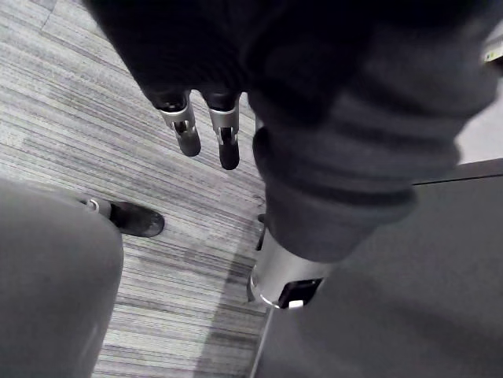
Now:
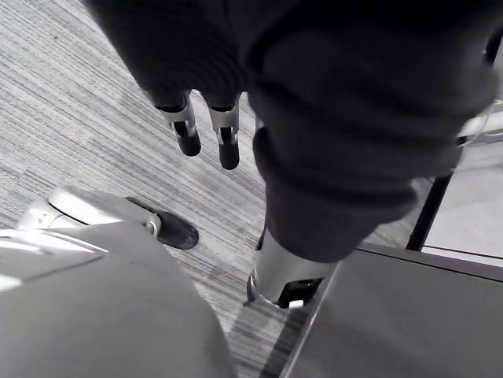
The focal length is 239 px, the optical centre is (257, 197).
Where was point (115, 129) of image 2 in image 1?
[49, 125]
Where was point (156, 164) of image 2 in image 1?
[102, 154]
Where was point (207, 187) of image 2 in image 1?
[163, 170]
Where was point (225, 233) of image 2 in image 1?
[192, 214]
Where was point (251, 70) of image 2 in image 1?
on the gripper
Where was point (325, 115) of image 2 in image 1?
on the gripper
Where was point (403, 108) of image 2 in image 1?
on the gripper
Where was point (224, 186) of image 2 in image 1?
[181, 166]
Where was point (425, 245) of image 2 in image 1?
hidden
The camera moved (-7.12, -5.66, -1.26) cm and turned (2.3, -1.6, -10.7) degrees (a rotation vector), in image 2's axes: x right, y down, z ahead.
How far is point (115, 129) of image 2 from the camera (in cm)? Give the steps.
In image 1: (49, 125)
Lens distortion: small
Corrected for the turn = (49, 125) rotated by (-2.3, 1.6, 10.7) degrees = (79, 102)
Disparity in x = 79 − 115 = -36 px
Pixels from centre = 79 − 257 = -178 px
Depth = (focal length × move right − pixels from centre × move ahead) / disparity = (239 × (-7.12) − (-178) × (-1.26)) / (-36) = (-1701.68 − 224.28) / (-36) = -1925.96 / (-36) = 53.5 cm
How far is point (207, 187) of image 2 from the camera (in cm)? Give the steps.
In image 1: (163, 170)
Lens distortion: small
Corrected for the turn = (163, 170) rotated by (-2.3, 1.6, 10.7) degrees = (177, 164)
Disparity in x = 177 − 207 = -30 px
Pixels from centre = 177 − 257 = -80 px
Depth = (focal length × move right − pixels from centre × move ahead) / disparity = (239 × (-7.12) − (-80) × (-1.26)) / (-30) = (-1701.68 − 100.8) / (-30) = -1802.48 / (-30) = 60.1 cm
